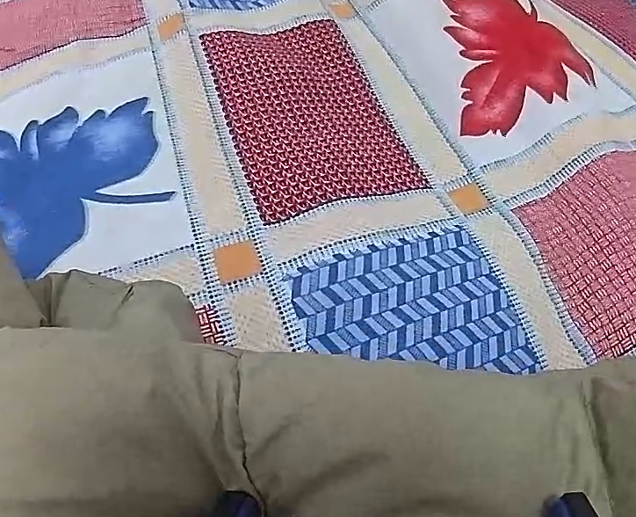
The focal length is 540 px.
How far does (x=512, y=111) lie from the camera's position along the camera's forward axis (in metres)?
0.30

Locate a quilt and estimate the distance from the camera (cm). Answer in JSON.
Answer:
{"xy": [313, 112], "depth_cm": 29.6}

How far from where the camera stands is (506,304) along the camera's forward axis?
0.23 meters

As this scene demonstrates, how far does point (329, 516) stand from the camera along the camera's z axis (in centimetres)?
11.7

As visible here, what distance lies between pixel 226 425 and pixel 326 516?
3.2cm

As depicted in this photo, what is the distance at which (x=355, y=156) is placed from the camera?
0.28 m

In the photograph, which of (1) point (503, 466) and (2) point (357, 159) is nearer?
(1) point (503, 466)

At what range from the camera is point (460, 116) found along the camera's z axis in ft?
0.98

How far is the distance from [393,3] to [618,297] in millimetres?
246

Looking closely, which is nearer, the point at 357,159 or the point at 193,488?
the point at 193,488

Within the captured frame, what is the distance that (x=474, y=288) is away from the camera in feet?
0.76

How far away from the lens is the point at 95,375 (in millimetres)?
124

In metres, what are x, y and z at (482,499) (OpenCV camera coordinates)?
(0.037, 0.055, 0.111)

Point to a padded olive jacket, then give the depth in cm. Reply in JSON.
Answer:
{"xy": [401, 462], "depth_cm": 11.6}

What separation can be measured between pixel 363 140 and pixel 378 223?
0.06 m

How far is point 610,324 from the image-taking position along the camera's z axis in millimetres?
223

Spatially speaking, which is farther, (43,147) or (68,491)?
(43,147)

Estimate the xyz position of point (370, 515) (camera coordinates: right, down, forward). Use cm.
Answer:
(1.1, 5.9, 11.5)

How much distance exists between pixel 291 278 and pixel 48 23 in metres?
0.26
